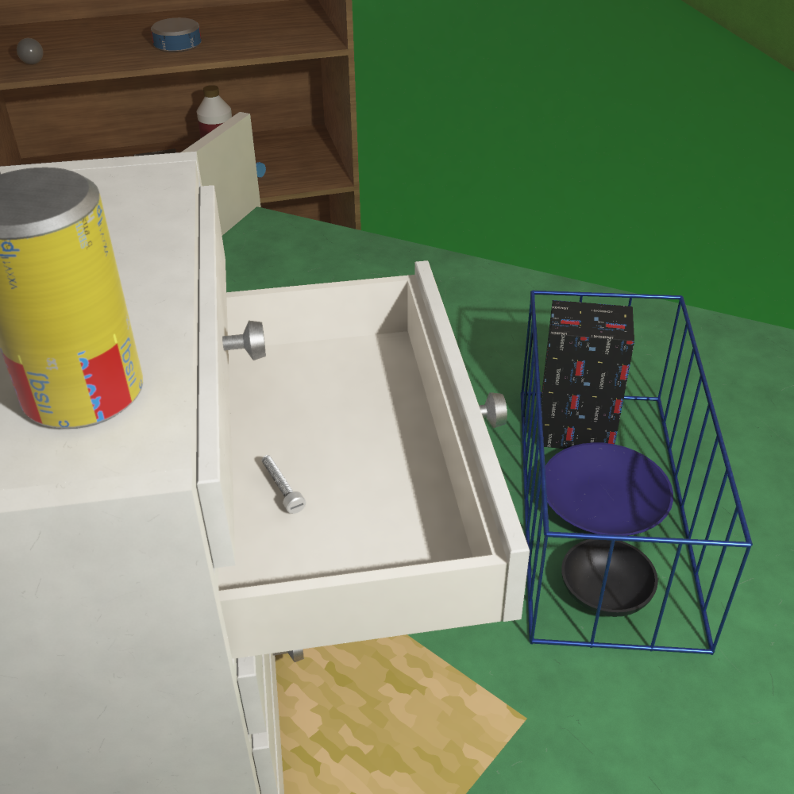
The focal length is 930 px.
> Distance of the box at pixel 585,372 from the lens?
107.1 cm.
> Distance of the bolt at pixel 291,496 from the lens?
67.7 cm.
> Distance of the surface at 553,377 from the lens?
108.3 cm.
> Distance of the can at pixel 63,302 from the lens?
44.4 cm.
> Distance of the bowl at pixel 622,580 from the lens?
98.9 cm.
> Distance of the surface at 578,586 from the lens?
98.1 cm.
